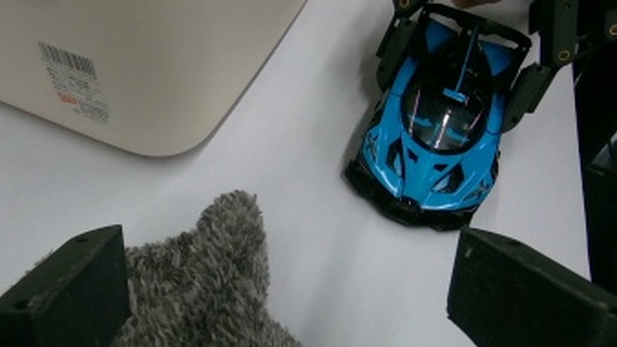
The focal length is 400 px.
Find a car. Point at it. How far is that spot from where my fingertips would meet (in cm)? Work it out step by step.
Where the fingertips would meet: at (287, 245), depth ~ 11.4 cm
Car: at (422, 168), depth ~ 19.1 cm
Forward = object depth - fingertip depth = 19.1 - 11.4 = 7.7 cm
Right of the fingertips ~ 7.2 cm
Down from the fingertips ~ -3.2 cm
Distance = sqrt(forward**2 + right**2 + down**2) = sqrt(7.7**2 + 7.2**2 + (-3.2)**2) = 11.0 cm
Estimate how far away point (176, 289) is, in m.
0.13
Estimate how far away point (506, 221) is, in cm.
20.5
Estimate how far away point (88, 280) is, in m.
0.07
